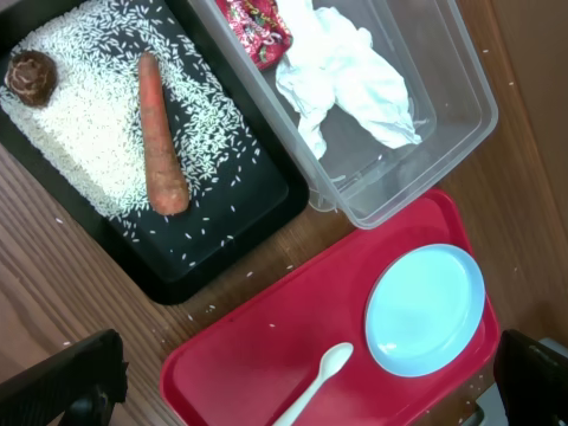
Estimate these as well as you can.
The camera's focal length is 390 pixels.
- Pixel (501,195): more than 22 cm from the lens or not? Return a boolean.
- True
- What's the distance to pixel (466,159) from the camera position?
- 48.1 cm.
- Give me the depth of pixel (83,297).
- 38.9 cm.
- Is pixel (85,304) in front of pixel (437,367), as seen from the camera? Return a boolean.
- True
- i need the depth for pixel (327,305)
- 46.4 cm.
